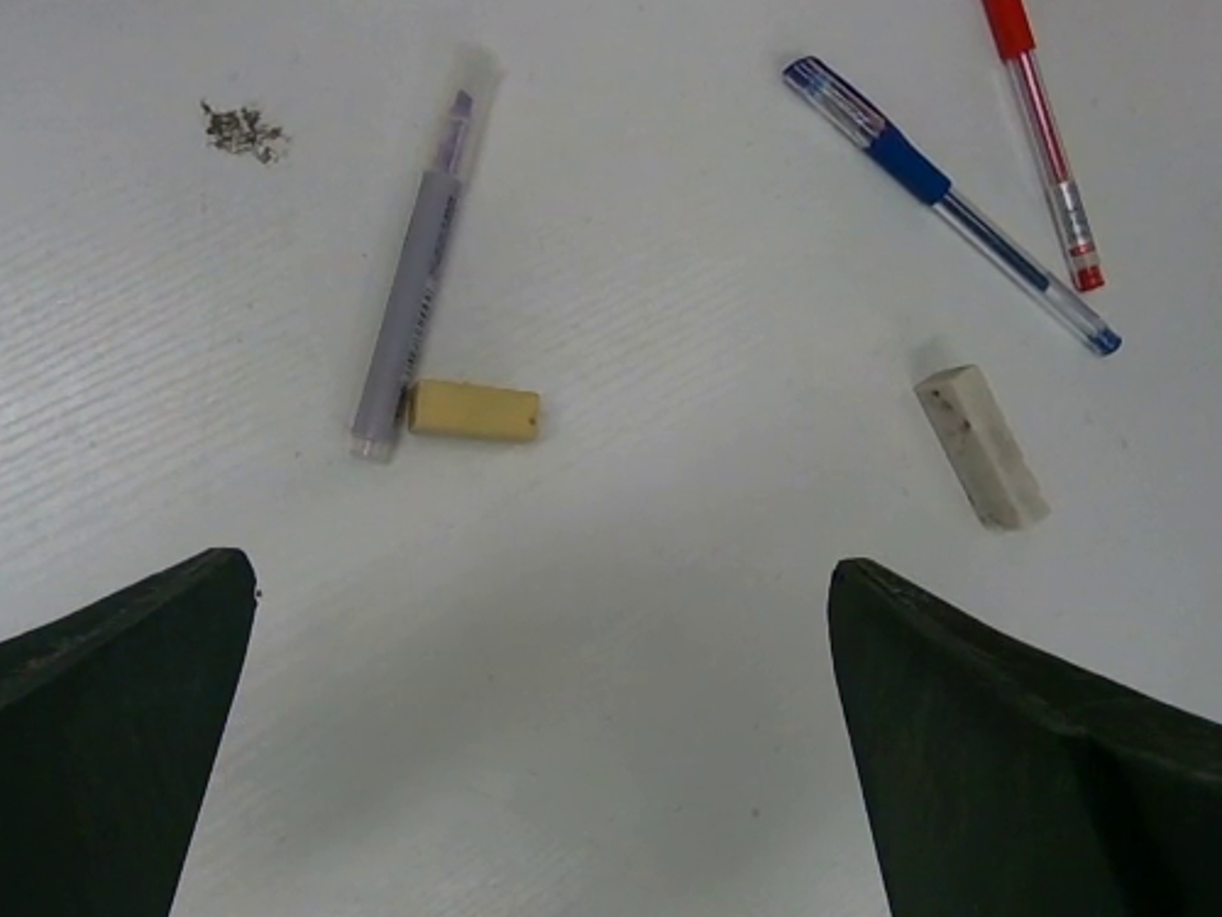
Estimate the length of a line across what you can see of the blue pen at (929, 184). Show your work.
True size ~ 14.6 cm
Opposite edges: (796, 64), (1114, 351)
Apparent size = sqrt((1114 - 796)**2 + (351 - 64)**2) = 428 px
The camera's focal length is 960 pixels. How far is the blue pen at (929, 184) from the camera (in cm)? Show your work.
Depth = focal length * true size / apparent size = 960 * 14.6 / 428 = 32.7 cm
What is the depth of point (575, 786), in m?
0.273
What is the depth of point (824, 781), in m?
0.294
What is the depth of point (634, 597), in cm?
28.0
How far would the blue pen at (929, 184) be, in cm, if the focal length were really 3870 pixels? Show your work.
Depth = focal length * true size / apparent size = 3870 * 14.6 / 428 = 132.0 cm
